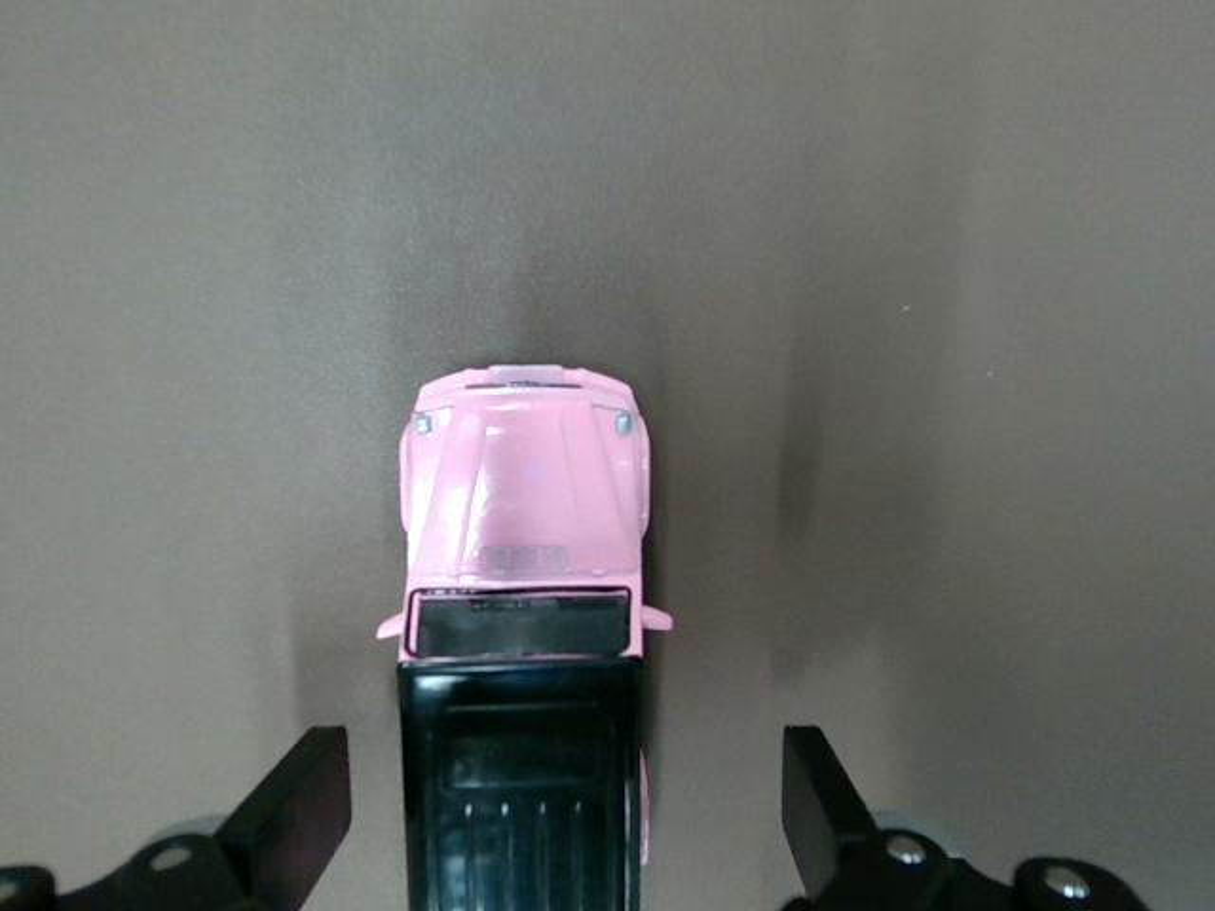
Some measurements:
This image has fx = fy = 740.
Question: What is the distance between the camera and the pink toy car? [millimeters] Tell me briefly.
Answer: From where the picture was taken, the pink toy car is about 133 mm away.

